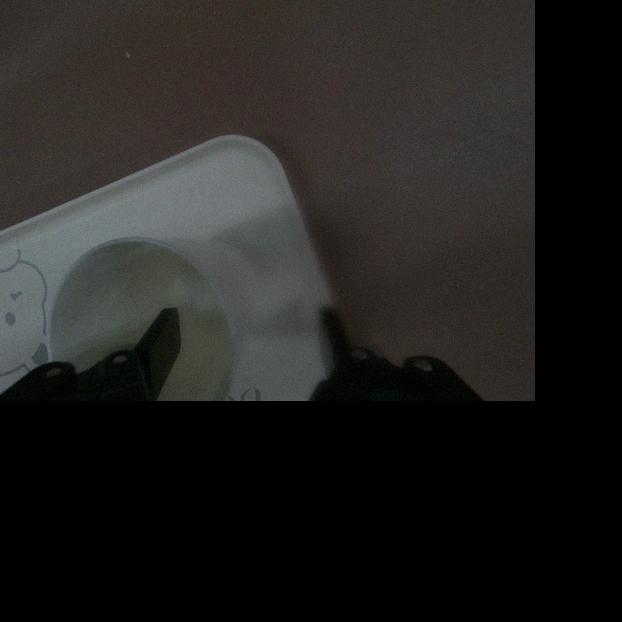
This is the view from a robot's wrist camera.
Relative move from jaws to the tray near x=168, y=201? Left: 0.053 metres, then up: 0.054 metres, then forward: 0.050 metres.
